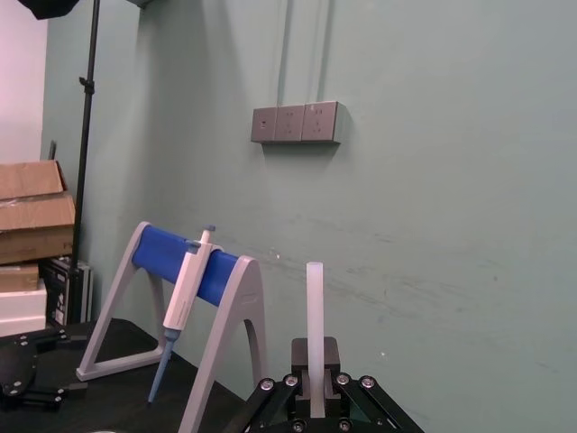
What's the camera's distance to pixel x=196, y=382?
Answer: about 43.3 cm
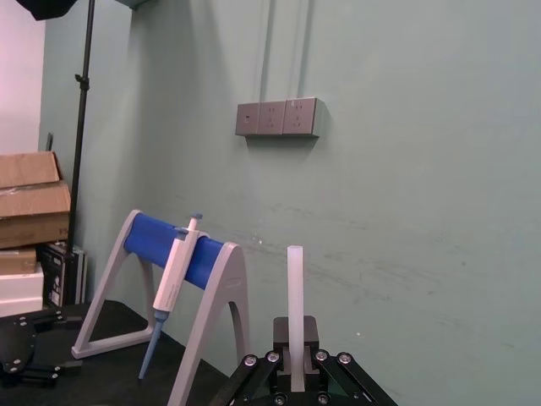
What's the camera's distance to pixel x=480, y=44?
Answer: about 59.7 cm
